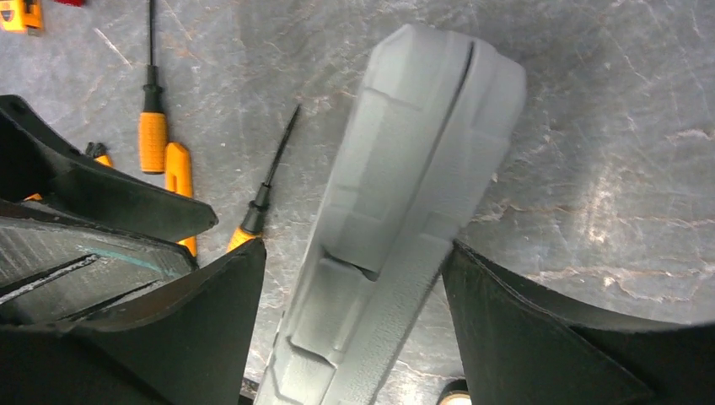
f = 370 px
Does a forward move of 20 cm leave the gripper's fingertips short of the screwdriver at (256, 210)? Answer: no
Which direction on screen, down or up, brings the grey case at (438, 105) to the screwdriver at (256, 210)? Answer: down
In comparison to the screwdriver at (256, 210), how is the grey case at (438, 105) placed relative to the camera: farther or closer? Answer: closer
